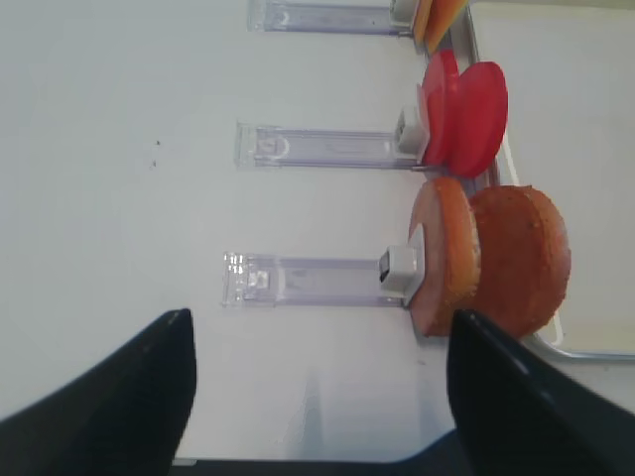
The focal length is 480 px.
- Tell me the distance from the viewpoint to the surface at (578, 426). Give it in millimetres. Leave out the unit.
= 69
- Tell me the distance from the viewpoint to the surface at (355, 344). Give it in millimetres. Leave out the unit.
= 321
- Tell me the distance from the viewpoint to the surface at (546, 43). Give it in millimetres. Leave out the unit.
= 456
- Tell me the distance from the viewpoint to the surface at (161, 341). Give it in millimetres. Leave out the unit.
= 98
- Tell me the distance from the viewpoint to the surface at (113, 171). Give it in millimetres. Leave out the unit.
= 372
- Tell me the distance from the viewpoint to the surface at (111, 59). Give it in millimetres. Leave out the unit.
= 424
